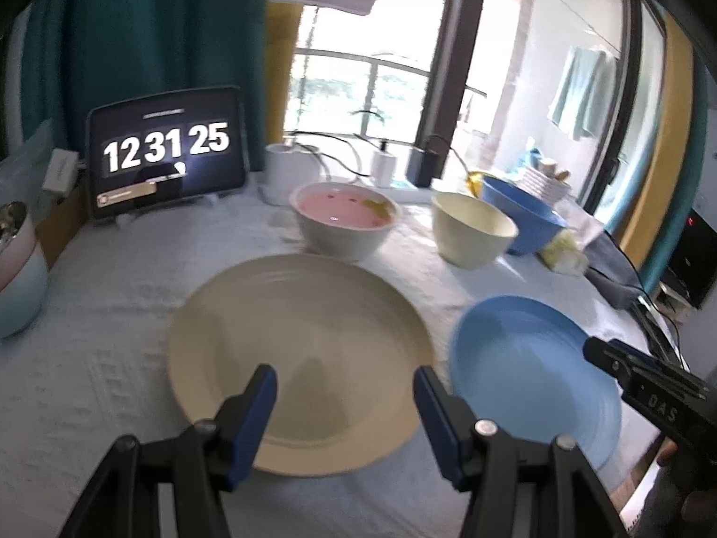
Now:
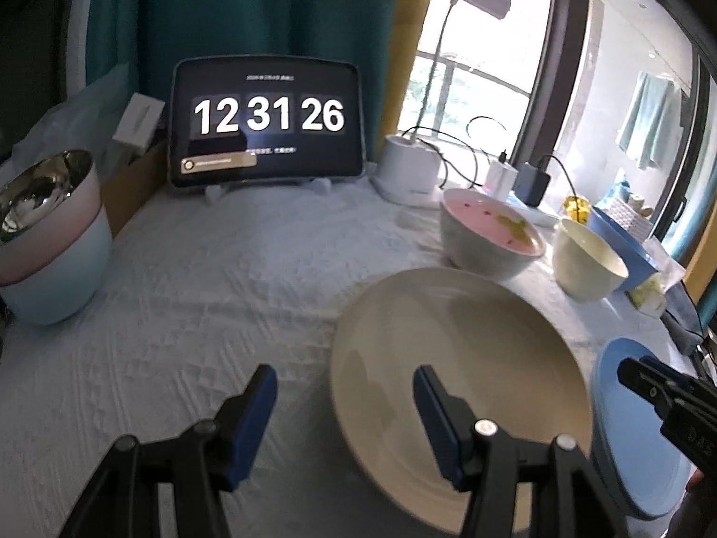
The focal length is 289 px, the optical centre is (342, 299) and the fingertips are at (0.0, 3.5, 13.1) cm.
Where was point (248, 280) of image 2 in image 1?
[138, 286]
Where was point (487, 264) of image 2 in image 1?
[331, 245]
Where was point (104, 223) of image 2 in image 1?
[40, 255]
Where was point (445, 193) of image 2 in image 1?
[302, 190]
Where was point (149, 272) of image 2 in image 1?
[74, 289]
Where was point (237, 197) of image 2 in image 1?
[142, 221]
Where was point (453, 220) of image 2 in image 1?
[296, 212]
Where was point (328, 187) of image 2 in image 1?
[215, 201]
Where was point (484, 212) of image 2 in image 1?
[350, 199]
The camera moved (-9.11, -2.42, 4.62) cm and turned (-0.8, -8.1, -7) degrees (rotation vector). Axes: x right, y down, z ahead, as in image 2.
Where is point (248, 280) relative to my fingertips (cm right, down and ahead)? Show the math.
Match in image 1: (138, 286)
Lens distortion: too large to triangulate
Estimated depth ≈ 21.4 cm
Right of the camera ≈ -7.2 cm
Down from the camera ≈ -1.4 cm
Offset = (right, down, depth) - fingertips = (-7.2, -1.4, 21.4) - (0.0, 3.5, 13.1) = (-7.2, -4.9, 8.3) cm
Between the fingers? no
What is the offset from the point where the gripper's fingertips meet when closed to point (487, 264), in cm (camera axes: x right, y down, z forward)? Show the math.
Match in image 1: (331, 245)
Lens distortion: too large to triangulate
Estimated depth ≈ 23.0 cm
Right of the camera ≈ 12.8 cm
Down from the camera ≈ -3.0 cm
Offset = (right, down, depth) - fingertips = (12.8, -3.0, 23.0) - (0.0, 3.5, 13.1) = (12.8, -6.5, 9.9) cm
Between the fingers? no
